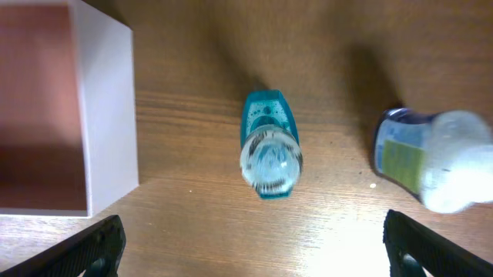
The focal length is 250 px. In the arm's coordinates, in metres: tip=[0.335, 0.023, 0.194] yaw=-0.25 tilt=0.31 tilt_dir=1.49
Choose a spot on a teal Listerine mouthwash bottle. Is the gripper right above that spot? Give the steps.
Teal Listerine mouthwash bottle: pixel (271, 158)
Spot straight below the gripper: (254, 146)
Offset right in the picture ≈ 0.011 m
Offset up in the picture ≈ 0.021 m (measured parallel to the ground, though from here the point appears below the landing spot)
Picture right, in the arm's axes = (cos(yaw), sin(yaw)) = (cos(-0.25), sin(-0.25)) = (0.969, -0.247)
Picture up, in the arm's axes = (-sin(yaw), cos(yaw)) = (0.247, 0.969)
Move = offset right × picture right + offset up × picture up = 0.011 × (0.969, -0.247) + 0.021 × (0.247, 0.969) = (0.016, 0.018) m
New position = tip + move = (0.335, 0.023) + (0.016, 0.018) = (0.351, 0.041) m
Length of the move = √(0.016² + 0.018²) = 0.024 m
Lined up (within 0.02 m)? 0.024 ≥ 0.02, so no
